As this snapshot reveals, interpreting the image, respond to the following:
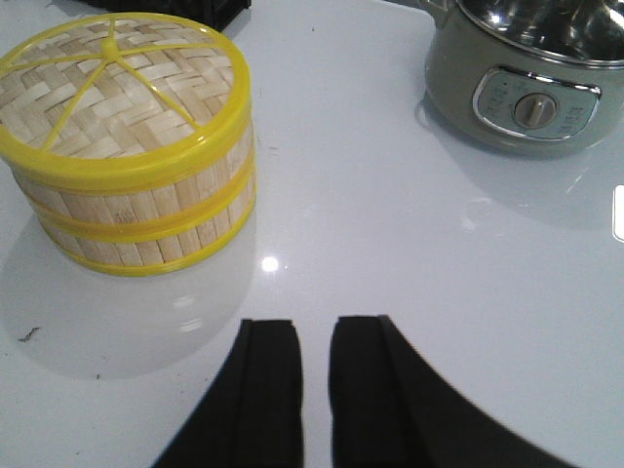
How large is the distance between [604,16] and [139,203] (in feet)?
1.640

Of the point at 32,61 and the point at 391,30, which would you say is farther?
the point at 391,30

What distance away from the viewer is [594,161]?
59.1 centimetres

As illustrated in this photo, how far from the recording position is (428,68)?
1.972 feet

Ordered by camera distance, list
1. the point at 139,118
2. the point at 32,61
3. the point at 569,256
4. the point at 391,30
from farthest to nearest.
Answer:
1. the point at 391,30
2. the point at 569,256
3. the point at 32,61
4. the point at 139,118

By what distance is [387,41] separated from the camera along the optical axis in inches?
28.39

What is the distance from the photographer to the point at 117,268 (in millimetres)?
443

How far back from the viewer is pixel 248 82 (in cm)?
42.3

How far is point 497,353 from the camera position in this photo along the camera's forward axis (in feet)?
1.406

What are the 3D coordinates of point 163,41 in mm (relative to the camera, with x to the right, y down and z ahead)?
(-129, -160, 426)

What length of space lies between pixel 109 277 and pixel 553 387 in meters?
0.407

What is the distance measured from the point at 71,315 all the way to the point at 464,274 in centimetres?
36.8

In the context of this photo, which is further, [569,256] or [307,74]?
[307,74]

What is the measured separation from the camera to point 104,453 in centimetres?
36.1

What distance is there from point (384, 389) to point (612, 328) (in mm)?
455

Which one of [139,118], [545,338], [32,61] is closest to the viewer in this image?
[139,118]

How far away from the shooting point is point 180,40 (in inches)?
17.10

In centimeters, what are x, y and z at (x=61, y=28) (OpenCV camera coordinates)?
(-22.9, -18.0, 44.9)

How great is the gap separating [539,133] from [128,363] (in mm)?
468

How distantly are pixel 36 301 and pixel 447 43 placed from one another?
19.61 inches

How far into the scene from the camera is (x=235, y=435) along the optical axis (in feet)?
0.252

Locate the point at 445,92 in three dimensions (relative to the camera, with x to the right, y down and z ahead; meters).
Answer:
(0.161, -0.154, 0.570)

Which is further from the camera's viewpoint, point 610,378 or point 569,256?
point 569,256
